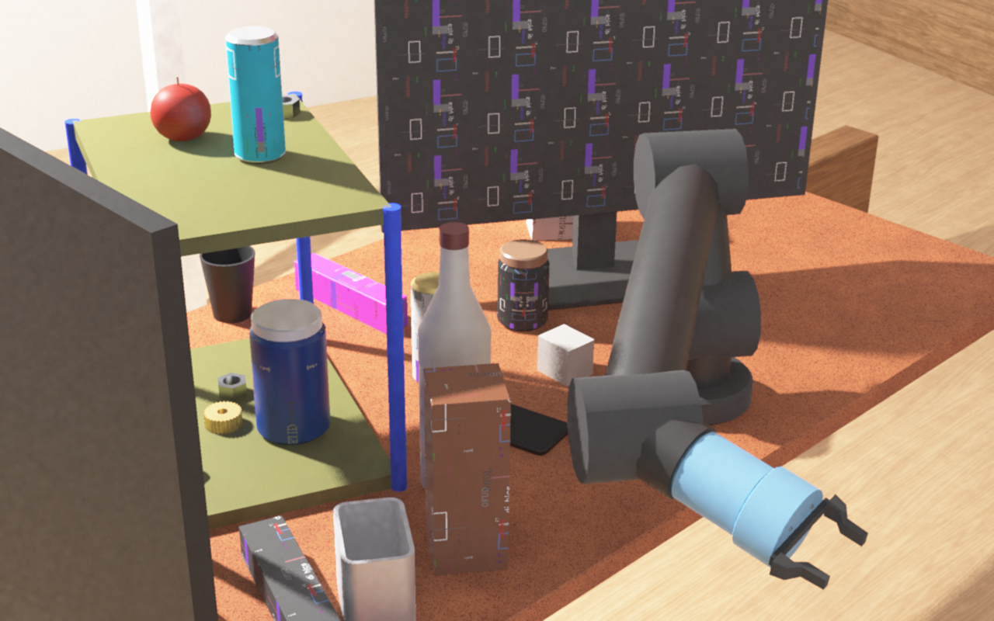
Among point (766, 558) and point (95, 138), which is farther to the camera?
point (95, 138)

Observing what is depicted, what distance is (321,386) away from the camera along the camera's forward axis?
159.0 cm

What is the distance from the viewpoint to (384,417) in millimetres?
1694

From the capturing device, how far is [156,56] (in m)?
3.300

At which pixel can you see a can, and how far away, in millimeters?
(255,95), 1469 millimeters

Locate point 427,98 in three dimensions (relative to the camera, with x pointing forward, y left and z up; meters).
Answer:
(1.841, 0.088, 0.270)

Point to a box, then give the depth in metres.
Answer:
(349, 293), 1.896 metres

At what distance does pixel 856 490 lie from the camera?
3.033m

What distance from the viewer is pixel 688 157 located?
165.1cm

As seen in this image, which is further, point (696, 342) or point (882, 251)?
point (882, 251)

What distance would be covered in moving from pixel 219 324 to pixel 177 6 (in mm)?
1612

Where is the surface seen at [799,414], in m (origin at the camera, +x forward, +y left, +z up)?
(1.709, -0.357, -0.122)

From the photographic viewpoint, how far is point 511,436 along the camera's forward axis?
164.5 centimetres

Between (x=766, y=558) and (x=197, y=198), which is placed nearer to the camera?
(x=766, y=558)

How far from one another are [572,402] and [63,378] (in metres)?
0.505

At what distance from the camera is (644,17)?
1.859 meters

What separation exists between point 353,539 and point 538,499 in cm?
23.3

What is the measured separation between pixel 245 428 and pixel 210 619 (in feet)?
1.872

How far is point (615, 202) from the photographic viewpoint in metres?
1.973
